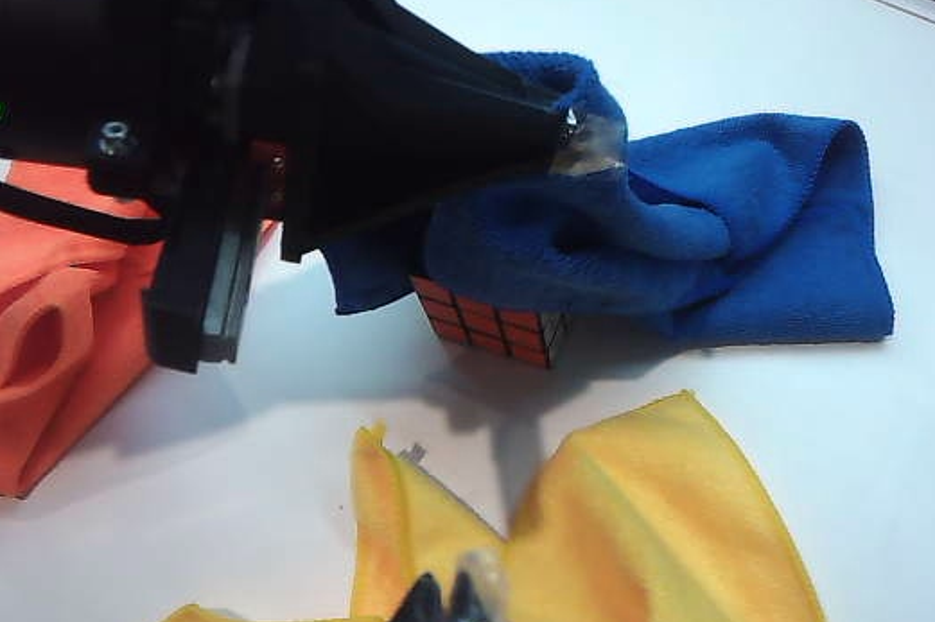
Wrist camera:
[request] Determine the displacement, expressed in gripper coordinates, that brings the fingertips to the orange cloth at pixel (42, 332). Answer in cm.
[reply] 19.8 to the left, then 12.0 down, then 21.3 forward
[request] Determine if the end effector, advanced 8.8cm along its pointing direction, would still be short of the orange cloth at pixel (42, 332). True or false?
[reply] True
